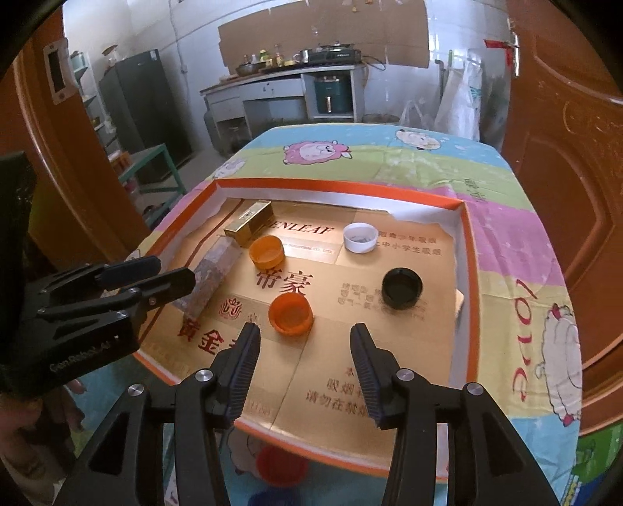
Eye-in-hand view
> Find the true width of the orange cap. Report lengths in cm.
3.1
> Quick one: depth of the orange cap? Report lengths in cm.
17.2
